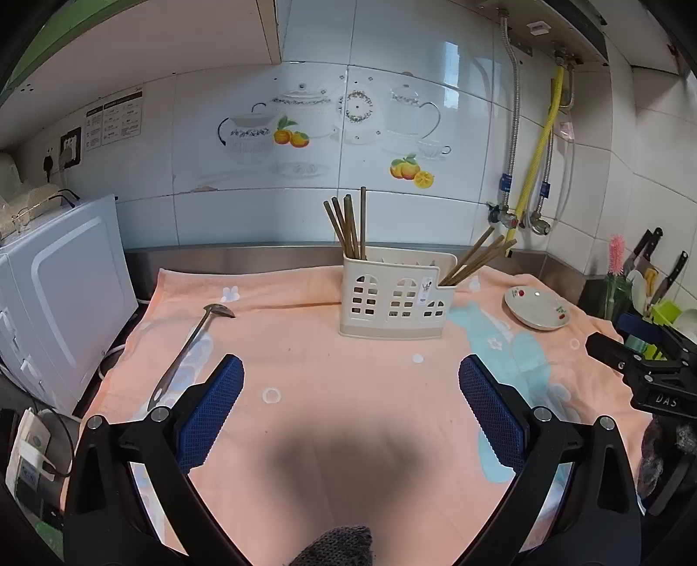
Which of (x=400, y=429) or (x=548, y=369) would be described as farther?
(x=548, y=369)

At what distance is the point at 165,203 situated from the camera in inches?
16.80

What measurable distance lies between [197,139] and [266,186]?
0.171 meters

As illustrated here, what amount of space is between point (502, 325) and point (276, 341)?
0.464m

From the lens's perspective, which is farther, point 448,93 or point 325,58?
point 448,93

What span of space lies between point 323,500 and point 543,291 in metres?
0.704

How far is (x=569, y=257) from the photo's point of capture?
0.590m

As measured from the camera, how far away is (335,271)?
0.529m

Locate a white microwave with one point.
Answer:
[52, 296]

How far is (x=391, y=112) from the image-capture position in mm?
437

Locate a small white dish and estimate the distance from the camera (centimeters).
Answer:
(536, 307), 56.6 centimeters

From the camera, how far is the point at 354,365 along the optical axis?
0.396 meters

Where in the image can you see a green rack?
[664, 313]

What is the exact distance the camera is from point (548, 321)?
1.673ft

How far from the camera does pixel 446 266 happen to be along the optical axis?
0.465 metres

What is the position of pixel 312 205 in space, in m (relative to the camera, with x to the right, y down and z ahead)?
(-0.073, -0.146, 0.500)

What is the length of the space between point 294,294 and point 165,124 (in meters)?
0.435

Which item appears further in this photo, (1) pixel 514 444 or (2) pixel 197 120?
(2) pixel 197 120

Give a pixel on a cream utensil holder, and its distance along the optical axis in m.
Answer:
(394, 301), 0.426 m

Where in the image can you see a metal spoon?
(177, 361)

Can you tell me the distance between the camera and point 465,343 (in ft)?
1.508

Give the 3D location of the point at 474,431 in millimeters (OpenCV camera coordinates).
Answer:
(164, 200, 288)
